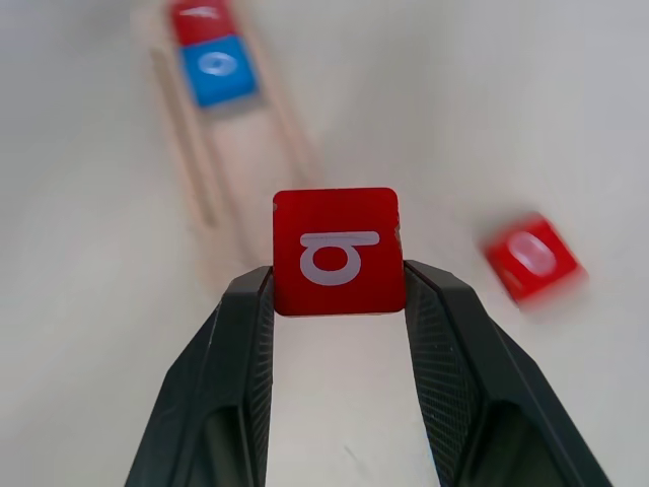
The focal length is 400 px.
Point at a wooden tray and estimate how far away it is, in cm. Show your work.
Location: (239, 151)
Endpoints: (172, 153), (295, 119)
Size in the image = √((295 − 172)² + (153 − 119)²) = 128 px
Physical size ≈ 6.3 cm
Depth = focal length × physical size ÷ size in the image = 400 × 6.3 ÷ 128 = 19.7 cm
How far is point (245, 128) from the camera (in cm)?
20.1
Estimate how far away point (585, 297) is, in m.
0.17
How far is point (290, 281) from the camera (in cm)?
9.8
